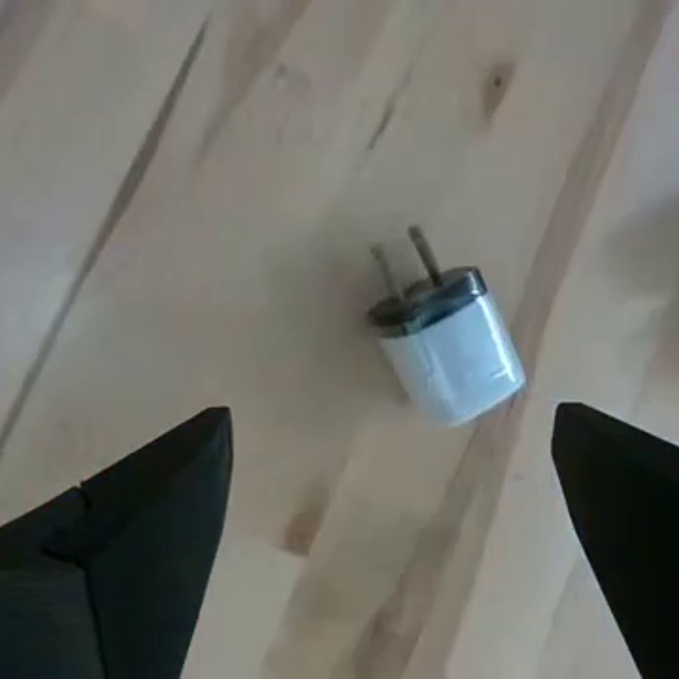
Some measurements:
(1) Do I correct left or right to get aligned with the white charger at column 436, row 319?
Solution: That's right.
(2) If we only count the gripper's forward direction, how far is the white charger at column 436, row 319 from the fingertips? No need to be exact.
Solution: Around 5 centimeters to go.
